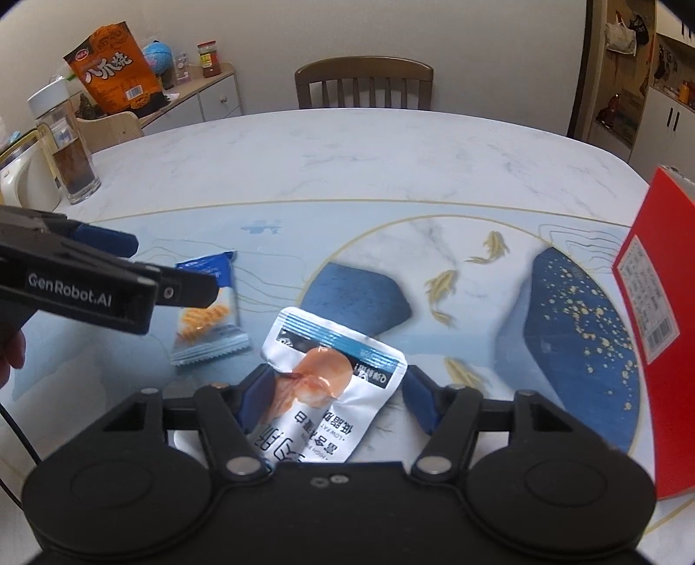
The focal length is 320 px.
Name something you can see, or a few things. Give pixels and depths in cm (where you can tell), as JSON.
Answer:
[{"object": "red box", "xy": [652, 330]}, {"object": "white pouch", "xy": [329, 383], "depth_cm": 14.0}, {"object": "orange snack bag", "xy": [115, 65], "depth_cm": 42.1}]

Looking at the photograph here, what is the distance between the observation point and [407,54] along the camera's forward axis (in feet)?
2.779

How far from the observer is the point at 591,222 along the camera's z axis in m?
0.262

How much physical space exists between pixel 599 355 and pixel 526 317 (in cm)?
6.3

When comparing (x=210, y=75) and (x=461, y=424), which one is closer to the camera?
(x=461, y=424)

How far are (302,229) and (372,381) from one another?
0.525ft

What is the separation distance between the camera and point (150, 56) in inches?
28.66

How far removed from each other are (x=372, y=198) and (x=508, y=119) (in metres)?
1.073

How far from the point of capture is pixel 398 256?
0.766ft

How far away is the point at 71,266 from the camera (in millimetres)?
79

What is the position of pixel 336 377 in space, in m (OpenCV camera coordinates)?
(-0.002, 0.035, 0.141)

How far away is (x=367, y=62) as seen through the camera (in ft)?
2.751

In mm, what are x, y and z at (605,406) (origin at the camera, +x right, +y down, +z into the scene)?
(163, 67, 141)

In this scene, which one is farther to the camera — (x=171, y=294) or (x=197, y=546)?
(x=171, y=294)

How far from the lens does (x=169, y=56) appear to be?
78.6cm

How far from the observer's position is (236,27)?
0.783 meters

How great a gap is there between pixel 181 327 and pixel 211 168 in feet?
0.858

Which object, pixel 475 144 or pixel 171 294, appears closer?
pixel 171 294
